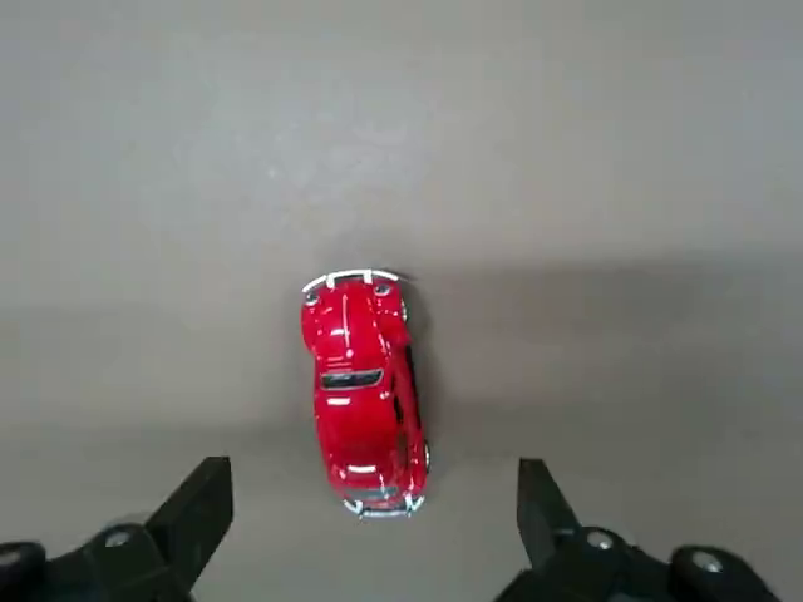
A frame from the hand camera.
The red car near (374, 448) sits 8 in from the camera.
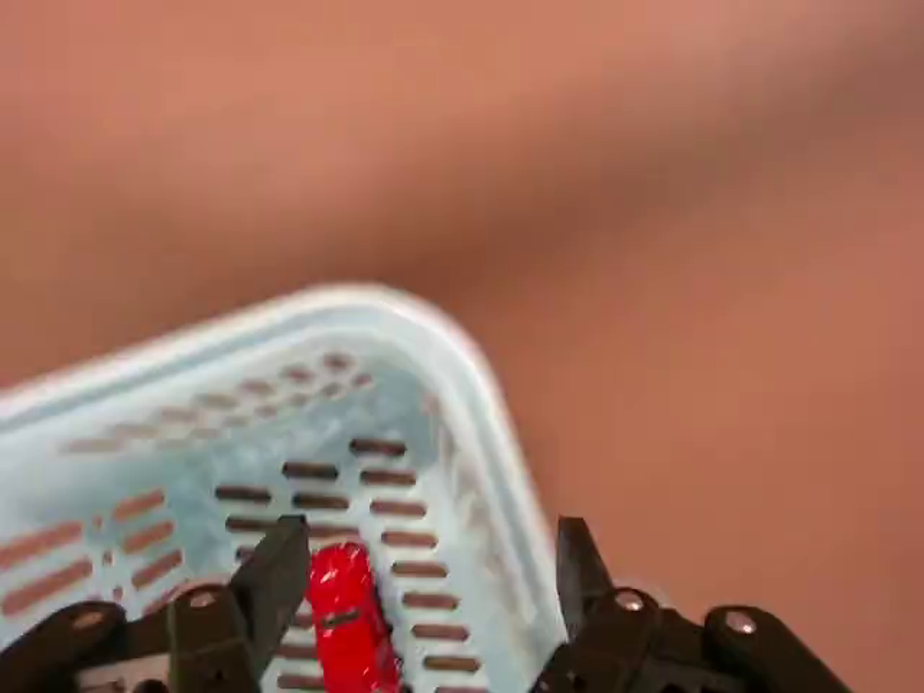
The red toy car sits 13 in from the camera.
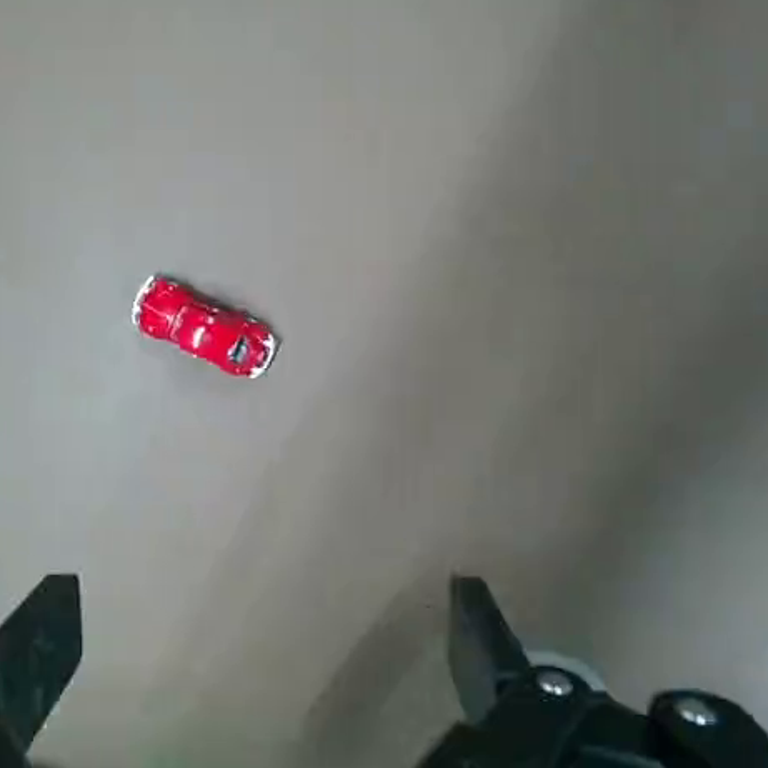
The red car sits 20 in from the camera.
